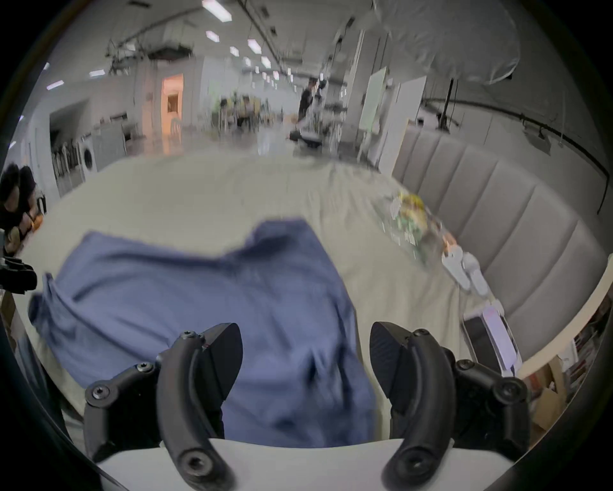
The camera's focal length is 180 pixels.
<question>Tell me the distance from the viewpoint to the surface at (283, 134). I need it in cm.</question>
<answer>484.9 centimetres</answer>
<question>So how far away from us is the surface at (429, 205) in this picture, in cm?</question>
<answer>65.8 centimetres</answer>
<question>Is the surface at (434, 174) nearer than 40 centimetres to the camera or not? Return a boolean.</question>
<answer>False</answer>
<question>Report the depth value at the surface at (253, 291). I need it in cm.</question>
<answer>26.6 centimetres</answer>
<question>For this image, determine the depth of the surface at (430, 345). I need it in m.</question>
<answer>0.060 metres</answer>
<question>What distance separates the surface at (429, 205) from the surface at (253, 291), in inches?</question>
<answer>30.2 inches</answer>
